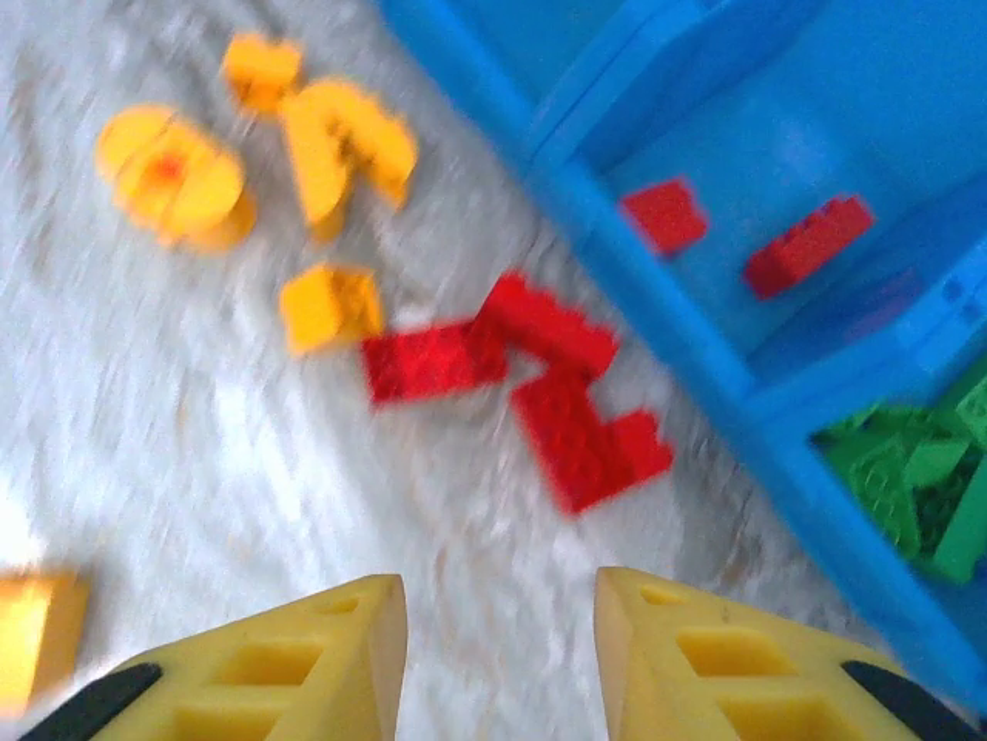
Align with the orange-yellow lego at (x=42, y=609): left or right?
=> Left.
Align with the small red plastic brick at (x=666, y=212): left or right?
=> Right.
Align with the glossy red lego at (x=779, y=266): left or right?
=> Right.
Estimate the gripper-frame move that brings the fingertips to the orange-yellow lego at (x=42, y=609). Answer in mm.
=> Left 164 mm, down 97 mm, forward 89 mm.
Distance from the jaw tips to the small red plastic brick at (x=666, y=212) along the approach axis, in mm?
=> 227 mm.
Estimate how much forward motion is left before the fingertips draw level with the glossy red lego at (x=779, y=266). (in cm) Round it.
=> 23 cm.
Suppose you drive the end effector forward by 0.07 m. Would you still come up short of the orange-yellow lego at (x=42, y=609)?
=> Yes.
